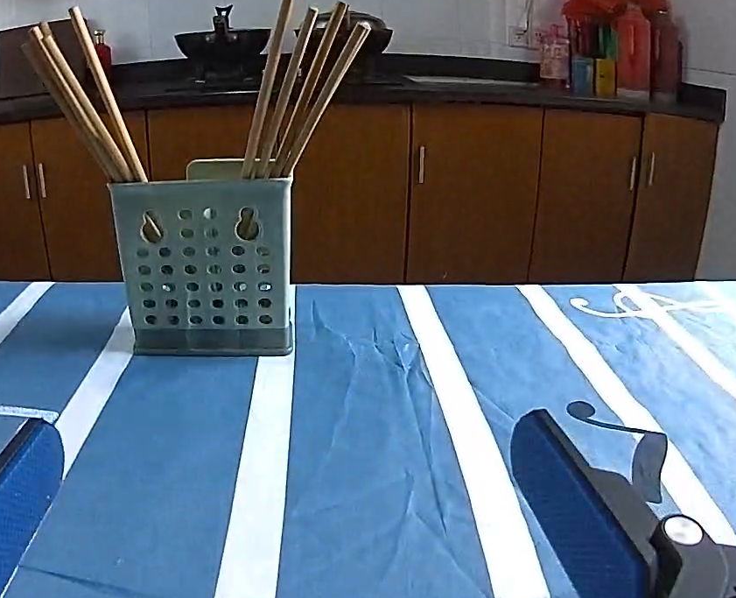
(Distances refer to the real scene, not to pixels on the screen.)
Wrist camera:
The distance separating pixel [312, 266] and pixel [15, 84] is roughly 1.4 m.
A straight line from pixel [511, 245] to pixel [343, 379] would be 1.4 m long.
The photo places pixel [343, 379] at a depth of 0.4 m.
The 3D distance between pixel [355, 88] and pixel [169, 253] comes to 1.2 m.
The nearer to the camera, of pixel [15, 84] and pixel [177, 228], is pixel [177, 228].
